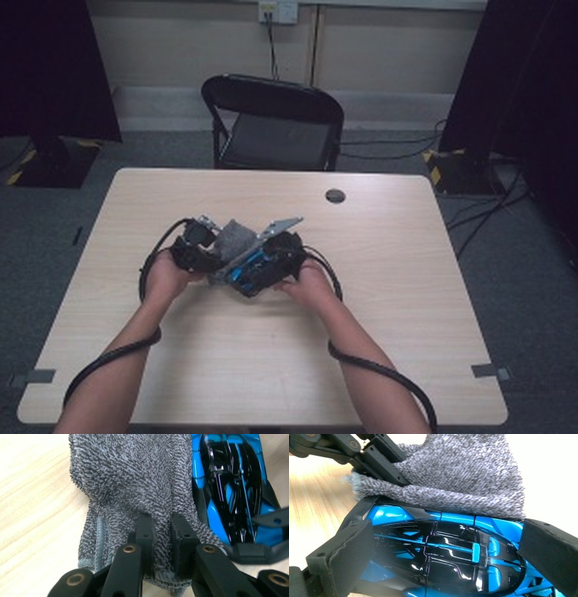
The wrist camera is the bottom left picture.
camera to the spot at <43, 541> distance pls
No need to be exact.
120mm
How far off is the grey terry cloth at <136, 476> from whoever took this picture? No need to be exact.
84mm
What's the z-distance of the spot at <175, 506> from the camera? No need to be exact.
92mm
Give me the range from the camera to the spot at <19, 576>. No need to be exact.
113mm
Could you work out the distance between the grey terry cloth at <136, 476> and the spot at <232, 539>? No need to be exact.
75mm
